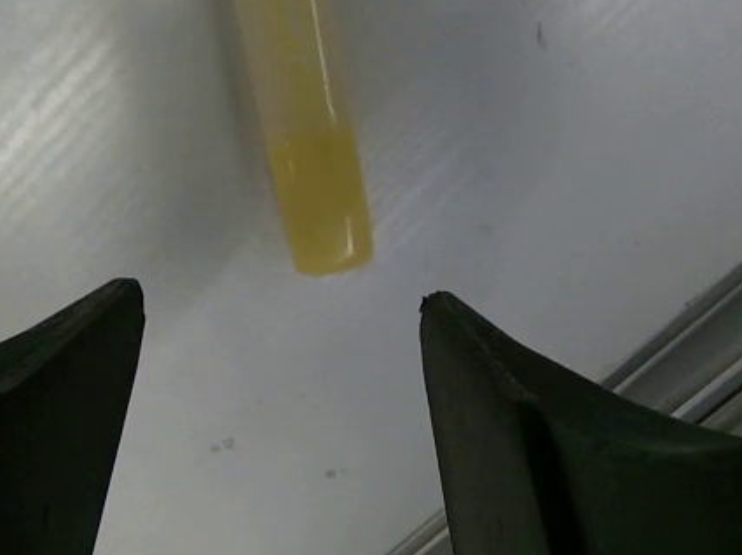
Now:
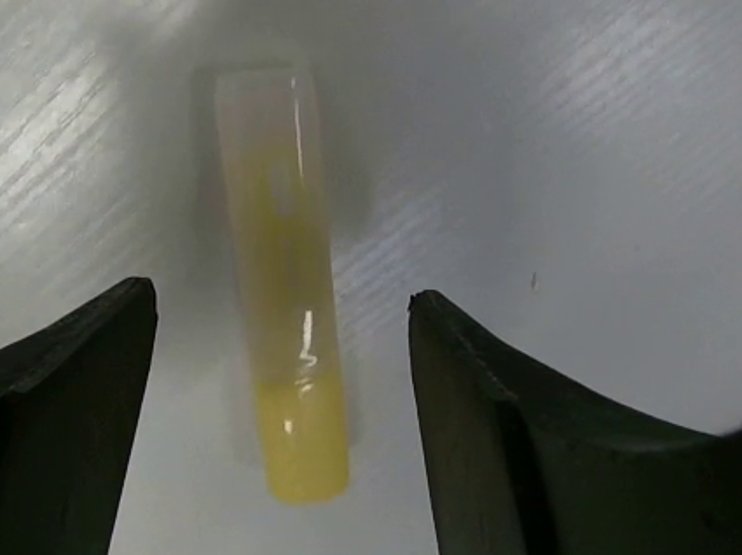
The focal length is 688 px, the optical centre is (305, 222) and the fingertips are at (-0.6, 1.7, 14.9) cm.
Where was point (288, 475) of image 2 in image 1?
[315, 245]
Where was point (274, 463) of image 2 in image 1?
[300, 235]
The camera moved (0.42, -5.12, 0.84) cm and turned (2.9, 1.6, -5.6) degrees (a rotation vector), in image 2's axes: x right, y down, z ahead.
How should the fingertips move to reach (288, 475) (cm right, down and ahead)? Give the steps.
Match in image 1: (315, 245)
Lens distortion: small
Corrected for the turn = (315, 245) rotated by (-2.9, -1.6, 5.6) degrees = (292, 280)
Shift in y = 280 - 475 = -195 px
Pixels from centre = 280 - 222 = 58 px
Depth = (focal length · move down - pixels from centre · move ahead) / shift = (688 · (-5.12) - 58 · 0.84) / (-195) = (-3522.56 - 48.72) / (-195) = -3571.28 / (-195) = 18.3 cm
Right of the camera = (x - centre x) · depth / focal length = (288 - 305) · 18.3 / 688 = -0.5 cm
Down from the camera = (y - centre y) · depth / focal length = (475 - 222) · 18.3 / 688 = 6.7 cm
From the fingertips = (right, down, depth) - fingertips = (-0.5, 6.7, 18.3) - (-0.6, 1.7, 14.9) = (0.1, 5.0, 3.4) cm
Between the fingers? no
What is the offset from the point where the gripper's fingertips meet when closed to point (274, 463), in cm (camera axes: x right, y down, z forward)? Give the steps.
Match in image 1: (300, 235)
Lens distortion: small
Corrected for the turn = (300, 235) rotated by (-2.9, -1.6, 5.6) degrees = (278, 268)
Shift in y = 268 - 463 = -195 px
Pixels from centre = 268 - 222 = 46 px
Depth = (focal length · move down - pixels from centre · move ahead) / shift = (688 · (-5.12) - 46 · 0.84) / (-195) = (-3522.56 - 38.64) / (-195) = -3561.2 / (-195) = 18.3 cm
Right of the camera = (x - centre x) · depth / focal length = (274 - 305) · 18.3 / 688 = -0.8 cm
Down from the camera = (y - centre y) · depth / focal length = (463 - 222) · 18.3 / 688 = 6.4 cm
From the fingertips = (right, down, depth) - fingertips = (-0.8, 6.4, 18.3) - (-0.6, 1.7, 14.9) = (-0.2, 4.7, 3.4) cm
Between the fingers? no
